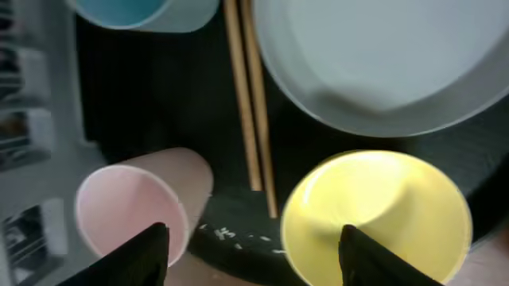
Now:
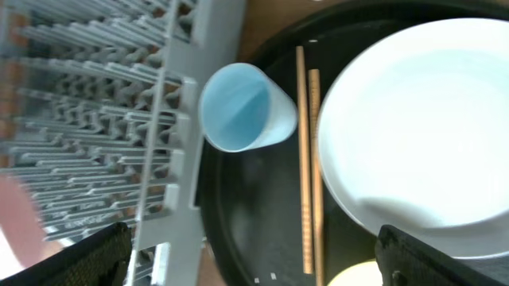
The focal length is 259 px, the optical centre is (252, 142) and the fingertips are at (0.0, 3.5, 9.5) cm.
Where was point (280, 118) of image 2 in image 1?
out of view
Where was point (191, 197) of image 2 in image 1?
[78, 130]
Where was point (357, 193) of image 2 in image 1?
[307, 83]
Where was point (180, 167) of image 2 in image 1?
[42, 80]
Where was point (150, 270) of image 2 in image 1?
[42, 240]
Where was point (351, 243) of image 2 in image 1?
[304, 144]
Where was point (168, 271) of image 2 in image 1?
[70, 234]
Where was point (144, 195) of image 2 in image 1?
out of view
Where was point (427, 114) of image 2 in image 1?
out of view
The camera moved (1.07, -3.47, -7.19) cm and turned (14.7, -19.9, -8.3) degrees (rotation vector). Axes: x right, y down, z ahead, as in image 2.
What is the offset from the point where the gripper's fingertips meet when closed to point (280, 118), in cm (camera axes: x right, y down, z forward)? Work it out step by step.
Same point in image 1: out of view, so can't triangulate
Estimated depth ≈ 24.7 cm
Right of the camera = (x - centre x) * depth / focal length = (280 - 252) * 24.7 / 259 = 2.7 cm
Down from the camera = (y - centre y) * depth / focal length = (118 - 142) * 24.7 / 259 = -2.3 cm
From the fingertips = (right, down, depth) - fingertips = (2.7, -2.3, 24.7) - (0.0, 3.5, 9.5) = (2.7, -5.8, 15.2) cm
Would the fingertips close on that exact spot? no
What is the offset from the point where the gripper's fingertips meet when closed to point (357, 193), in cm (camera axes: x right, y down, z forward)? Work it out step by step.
Same point in image 1: (307, 83)
Lens distortion: small
Corrected for the turn = (307, 83) rotated by (-14.7, 19.9, 8.3) degrees = (415, 164)
Disparity in x = 415 - 357 = 58 px
Pixels from centre = 415 - 252 = 163 px
Depth = (focal length * move right - pixels from centre * move ahead) / disparity = (259 * 1.07 - 163 * (-7.19)) / 58 = (277.13 - (-1171.97)) / 58 = 1449.1 / 58 = 25.0 cm
Right of the camera = (x - centre x) * depth / focal length = (357 - 252) * 25.0 / 259 = 10.1 cm
Down from the camera = (y - centre y) * depth / focal length = (193 - 142) * 25.0 / 259 = 4.9 cm
From the fingertips = (right, down, depth) - fingertips = (10.1, 4.9, 25.0) - (0.0, 3.5, 9.5) = (10.1, 1.4, 15.5) cm
Would the fingertips close on that exact spot? no
